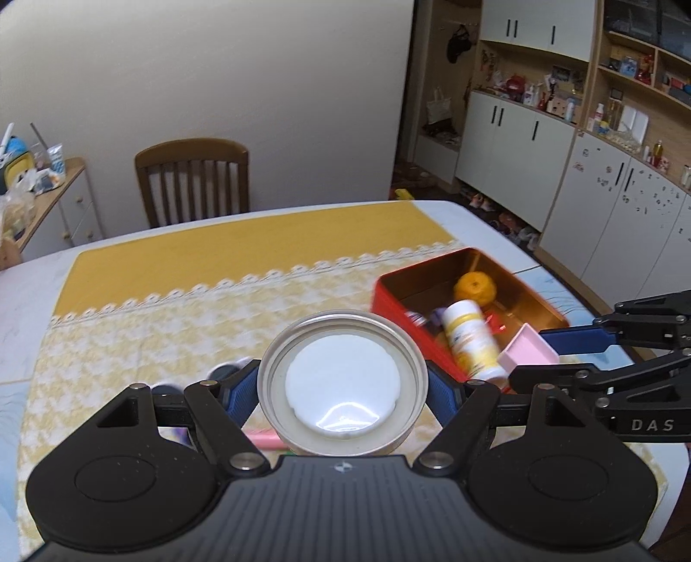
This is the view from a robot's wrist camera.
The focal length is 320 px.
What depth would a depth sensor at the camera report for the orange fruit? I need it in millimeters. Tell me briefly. That's 375 millimetres.
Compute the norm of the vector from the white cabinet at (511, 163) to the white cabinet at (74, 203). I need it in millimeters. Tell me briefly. Just about 2543 millimetres.
